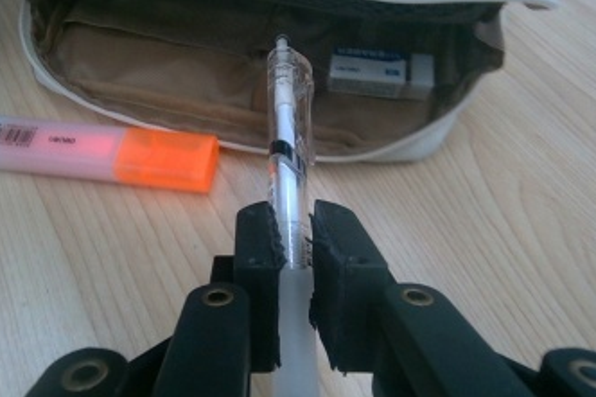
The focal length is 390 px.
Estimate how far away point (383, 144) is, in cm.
15.5
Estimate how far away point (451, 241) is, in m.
0.151
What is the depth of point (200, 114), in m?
0.174
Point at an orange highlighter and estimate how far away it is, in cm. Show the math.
Pixel: (157, 158)
Endpoints: (85, 177), (90, 125)
Size in the image = sqrt((90 - 85)^2 + (177 - 125)^2) = 52 px
Physical size ≈ 2.3 cm
Depth = focal length * physical size / size in the image = 390 * 2.3 / 52 = 17.2 cm
